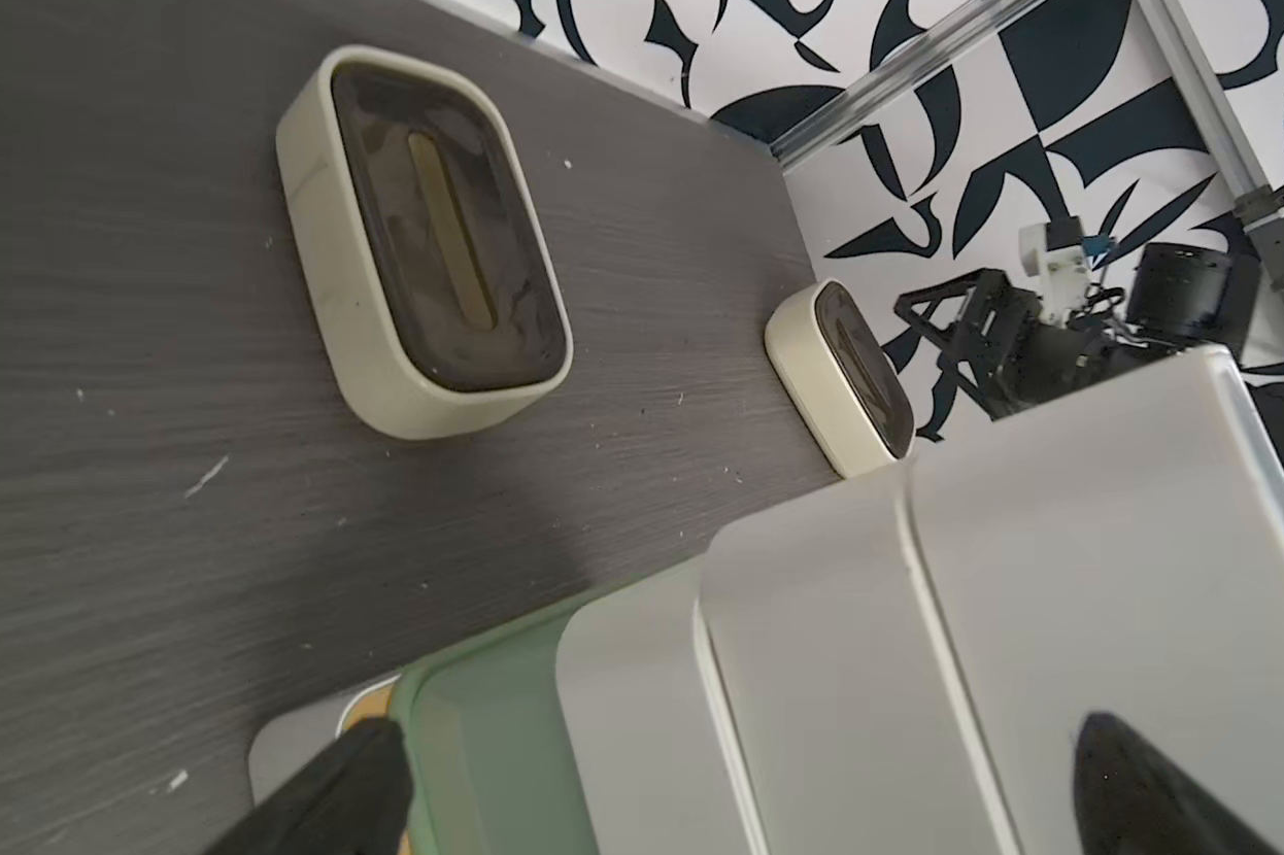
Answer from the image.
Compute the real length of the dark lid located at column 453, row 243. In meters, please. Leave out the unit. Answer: 0.181
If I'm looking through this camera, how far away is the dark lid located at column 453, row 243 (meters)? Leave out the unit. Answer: 0.386
